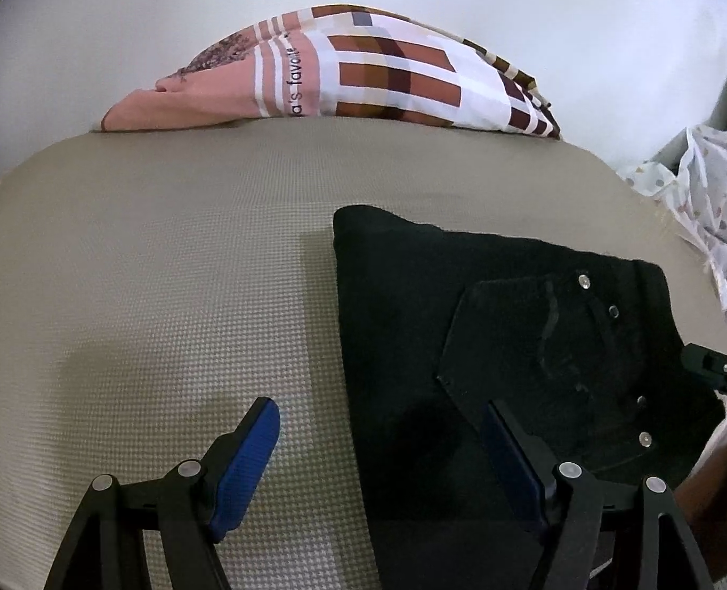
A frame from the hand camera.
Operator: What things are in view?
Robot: A dark garment, a beige mattress-like surface, a patterned pillow, some white spotted fabric and black grippers are in view.
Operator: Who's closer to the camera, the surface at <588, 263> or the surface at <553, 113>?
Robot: surface at <588, 263>
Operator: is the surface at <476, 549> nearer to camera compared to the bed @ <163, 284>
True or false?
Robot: True.
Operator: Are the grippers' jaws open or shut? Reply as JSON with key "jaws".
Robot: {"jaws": "open"}
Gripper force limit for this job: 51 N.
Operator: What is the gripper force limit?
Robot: 51 N
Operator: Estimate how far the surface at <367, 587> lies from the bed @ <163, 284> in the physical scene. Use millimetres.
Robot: 210
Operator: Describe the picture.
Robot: Black robot grippers reach toward a dark garment with metal studs lying on a beige, bed-like surface, with a colourful patterned pillow at the far end.
